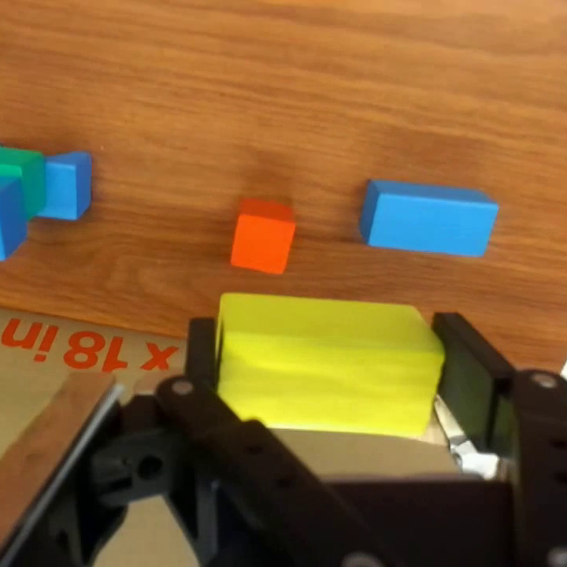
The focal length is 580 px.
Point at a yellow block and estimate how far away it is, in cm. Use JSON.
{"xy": [331, 366], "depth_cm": 15.3}
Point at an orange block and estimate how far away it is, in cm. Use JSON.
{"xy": [264, 236], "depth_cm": 29.7}
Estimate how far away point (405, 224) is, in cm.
29.1
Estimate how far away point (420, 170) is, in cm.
30.9
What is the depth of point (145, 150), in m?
0.315
